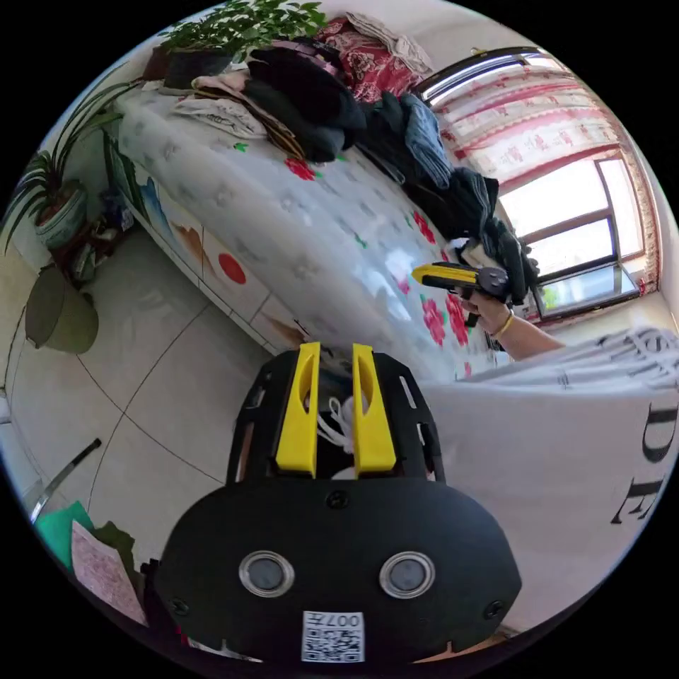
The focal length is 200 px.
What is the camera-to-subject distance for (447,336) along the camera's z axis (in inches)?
30.54

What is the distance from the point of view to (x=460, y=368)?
2.713 ft

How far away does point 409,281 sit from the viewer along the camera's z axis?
0.66 metres

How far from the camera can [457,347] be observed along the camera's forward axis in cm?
84.2
